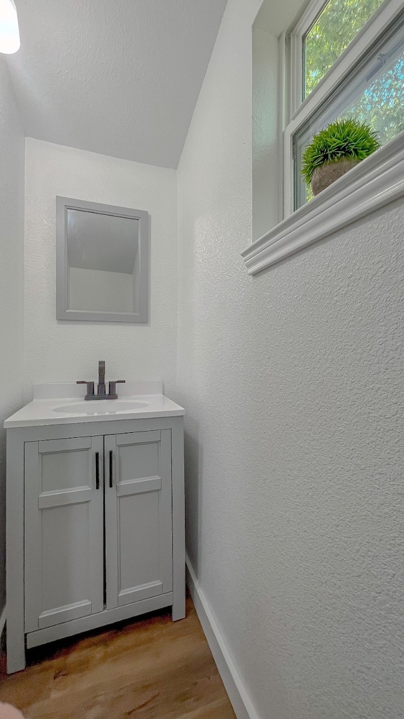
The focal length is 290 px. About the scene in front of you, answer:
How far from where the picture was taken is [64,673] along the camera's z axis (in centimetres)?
100

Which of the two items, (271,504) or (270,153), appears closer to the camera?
(271,504)

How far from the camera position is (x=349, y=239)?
1.64 ft

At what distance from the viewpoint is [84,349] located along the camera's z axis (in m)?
1.62

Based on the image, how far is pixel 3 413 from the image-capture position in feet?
3.96

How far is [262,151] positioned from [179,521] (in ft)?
4.57

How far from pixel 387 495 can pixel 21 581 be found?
1.24 meters

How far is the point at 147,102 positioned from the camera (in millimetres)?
1335

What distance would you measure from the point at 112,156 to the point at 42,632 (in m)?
2.25

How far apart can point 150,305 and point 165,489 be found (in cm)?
104

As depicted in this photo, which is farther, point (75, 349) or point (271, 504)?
point (75, 349)

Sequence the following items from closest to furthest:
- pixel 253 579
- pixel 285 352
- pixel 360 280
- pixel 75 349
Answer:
pixel 360 280, pixel 285 352, pixel 253 579, pixel 75 349

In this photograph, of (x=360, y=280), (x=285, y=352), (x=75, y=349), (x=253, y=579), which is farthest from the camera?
(x=75, y=349)

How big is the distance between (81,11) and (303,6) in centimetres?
77

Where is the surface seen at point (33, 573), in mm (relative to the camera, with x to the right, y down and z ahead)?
(-610, 775, 1039)

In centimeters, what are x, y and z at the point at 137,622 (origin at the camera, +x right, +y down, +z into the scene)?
(-27, 111, 121)

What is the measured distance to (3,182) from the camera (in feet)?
3.87

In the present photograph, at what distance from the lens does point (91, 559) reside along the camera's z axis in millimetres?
1108

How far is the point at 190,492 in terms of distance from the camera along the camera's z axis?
143 centimetres

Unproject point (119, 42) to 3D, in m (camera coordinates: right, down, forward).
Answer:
(-0.32, -1.21, 1.10)

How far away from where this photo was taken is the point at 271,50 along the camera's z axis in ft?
2.82

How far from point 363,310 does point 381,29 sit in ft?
1.97

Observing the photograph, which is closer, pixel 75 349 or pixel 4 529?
pixel 4 529
